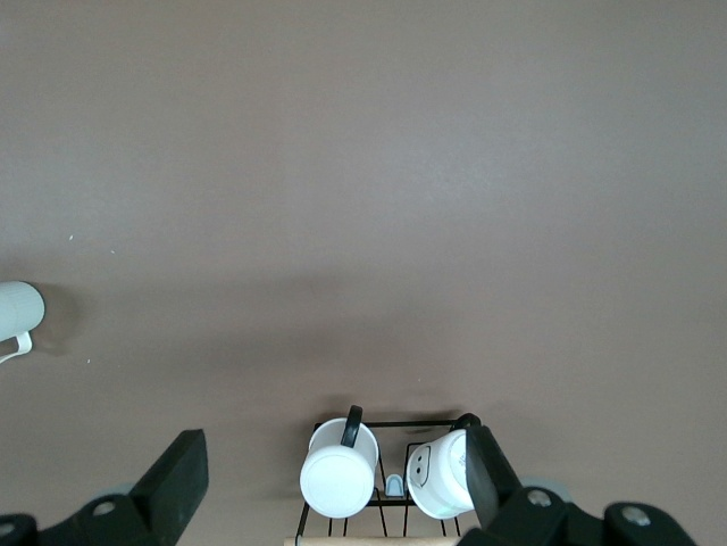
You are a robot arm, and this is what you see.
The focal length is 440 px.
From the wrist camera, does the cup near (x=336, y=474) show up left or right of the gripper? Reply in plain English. Looks like left.
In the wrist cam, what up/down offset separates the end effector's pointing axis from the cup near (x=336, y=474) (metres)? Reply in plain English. Offset is 0.216 meters down.
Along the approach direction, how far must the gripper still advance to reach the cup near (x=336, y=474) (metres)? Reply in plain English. Roughly 0.330 meters.
